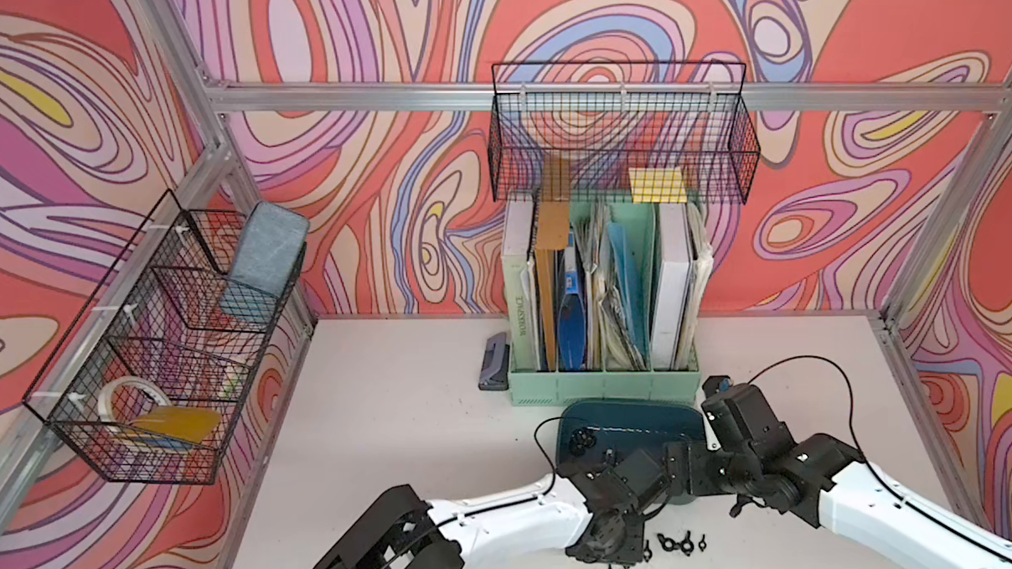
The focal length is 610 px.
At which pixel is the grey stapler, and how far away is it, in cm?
(494, 375), 108.4 cm
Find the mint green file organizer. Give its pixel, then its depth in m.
(610, 318), 0.965 m
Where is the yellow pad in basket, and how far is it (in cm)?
(181, 423), 68.2 cm
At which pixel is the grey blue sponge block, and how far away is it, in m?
(270, 248), 0.822 m
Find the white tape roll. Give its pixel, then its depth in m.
(121, 382), 0.706 m
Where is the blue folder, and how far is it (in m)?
(572, 326), 1.023 m
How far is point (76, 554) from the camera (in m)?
0.698
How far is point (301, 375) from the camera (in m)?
1.155
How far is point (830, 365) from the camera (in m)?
0.714
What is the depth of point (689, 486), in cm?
74.8
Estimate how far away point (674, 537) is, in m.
0.930
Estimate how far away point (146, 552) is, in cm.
81.0
